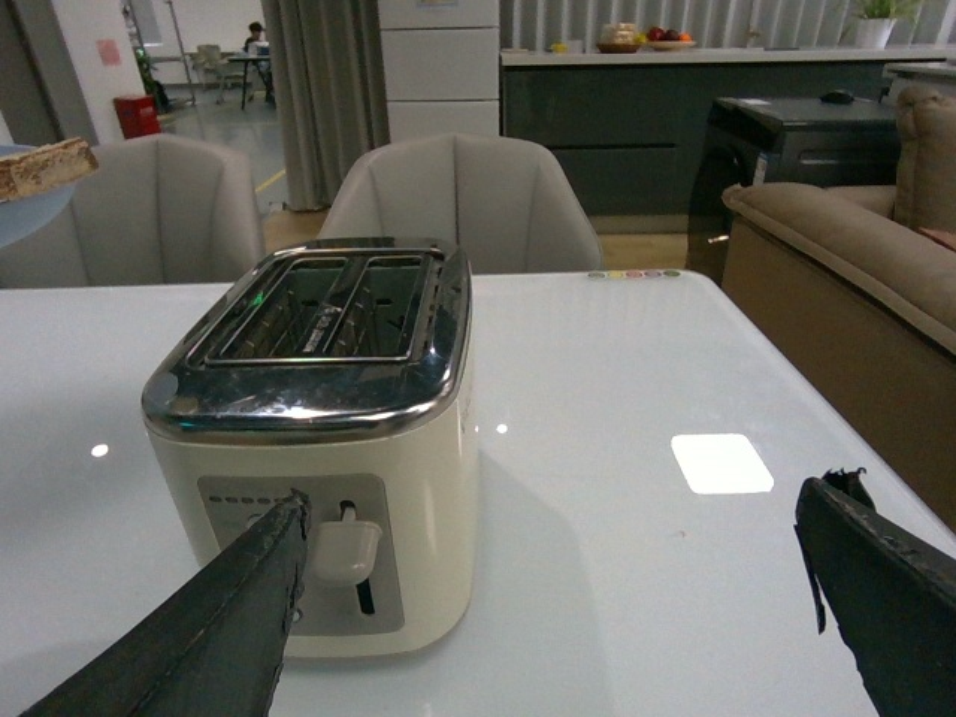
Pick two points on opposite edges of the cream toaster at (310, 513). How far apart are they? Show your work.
True size ≈ 27.2 cm
Endpoints: (303, 244), (314, 658)
Size in the image = √((314 - 303)² + (658 - 244)²) = 414 px
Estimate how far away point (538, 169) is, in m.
1.011
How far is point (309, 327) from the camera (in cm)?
31.9
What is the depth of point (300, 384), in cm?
26.8
